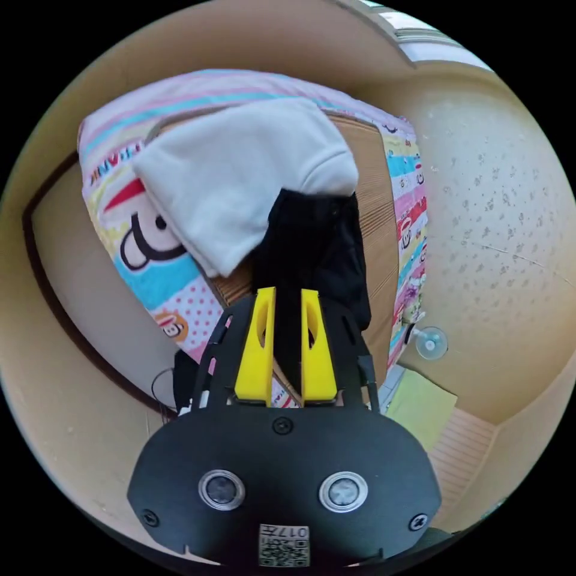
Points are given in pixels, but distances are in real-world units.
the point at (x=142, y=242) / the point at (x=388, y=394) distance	275 centimetres
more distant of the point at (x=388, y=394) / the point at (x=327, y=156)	the point at (x=388, y=394)
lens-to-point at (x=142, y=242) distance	18 centimetres
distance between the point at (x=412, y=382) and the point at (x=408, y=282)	184 centimetres
